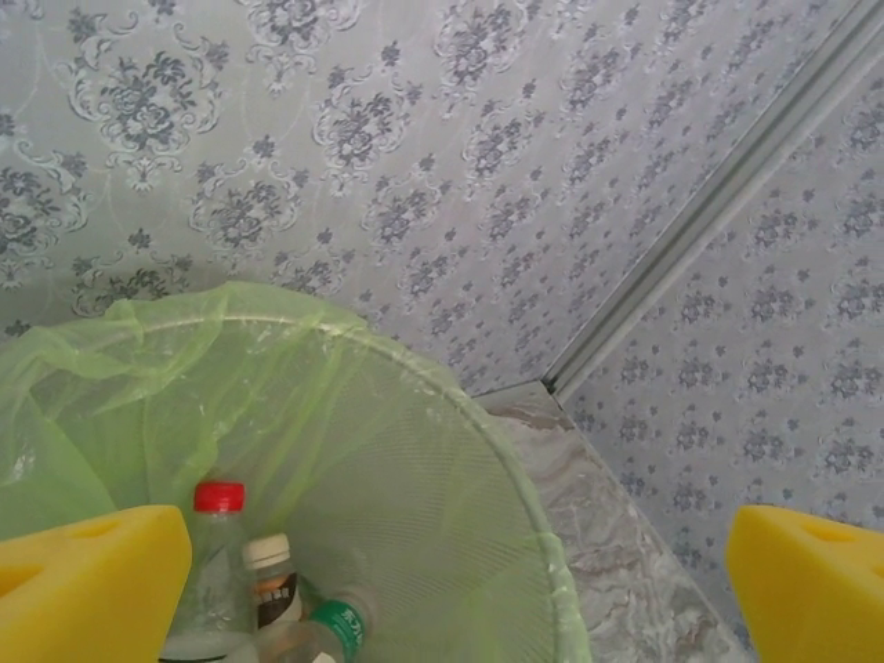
With the camera's rightward direction counted as positive, is the sideways correction the gripper needs to line up with the green-labelled bottle located at (329, 629) negative or positive?
Answer:
negative
Suppose the image is cut down the middle and the two halves trade places. Would the brown-labelled bottle located at (274, 578) then sit in the right-hand half?
Answer:
yes
